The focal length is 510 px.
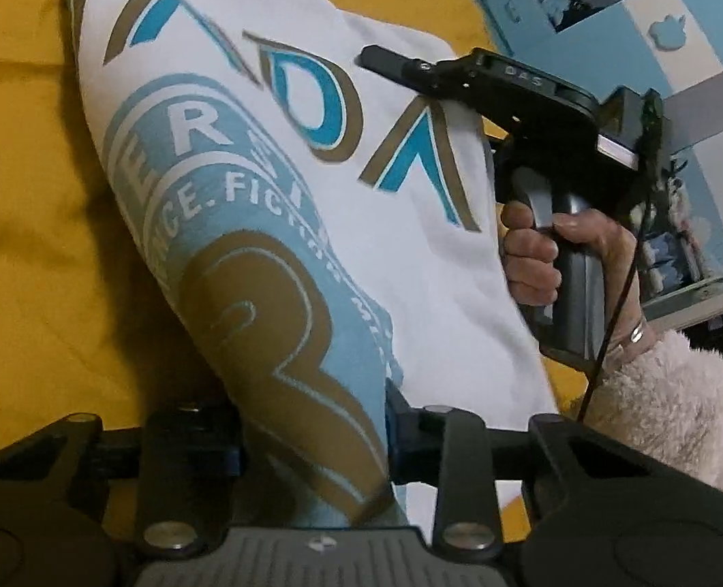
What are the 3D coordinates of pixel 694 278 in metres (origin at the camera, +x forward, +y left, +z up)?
(1.830, -1.405, 0.043)

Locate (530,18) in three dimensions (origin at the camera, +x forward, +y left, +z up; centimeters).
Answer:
(180.3, -71.4, 111.0)

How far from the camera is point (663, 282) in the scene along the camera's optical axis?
6.029 ft

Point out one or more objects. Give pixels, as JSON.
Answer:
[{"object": "white printed T-shirt", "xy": [265, 139]}]

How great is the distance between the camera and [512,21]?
185.2cm

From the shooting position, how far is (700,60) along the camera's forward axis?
137.0 cm

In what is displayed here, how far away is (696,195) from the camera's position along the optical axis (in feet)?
6.110

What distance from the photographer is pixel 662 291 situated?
6.066ft

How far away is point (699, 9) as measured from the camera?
1.327m

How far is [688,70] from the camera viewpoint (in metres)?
1.402

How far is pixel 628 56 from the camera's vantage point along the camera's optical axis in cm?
151.9
